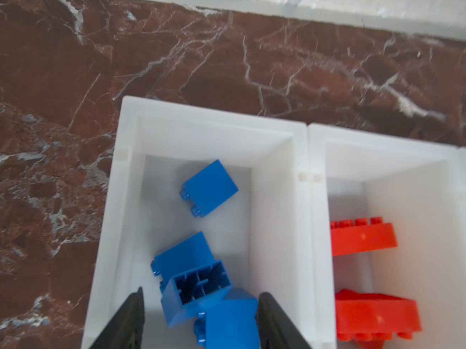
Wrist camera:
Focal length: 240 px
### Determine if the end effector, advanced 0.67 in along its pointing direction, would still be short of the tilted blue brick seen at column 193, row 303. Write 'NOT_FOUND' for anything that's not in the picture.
yes

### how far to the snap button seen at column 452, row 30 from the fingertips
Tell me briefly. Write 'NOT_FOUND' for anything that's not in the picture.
NOT_FOUND

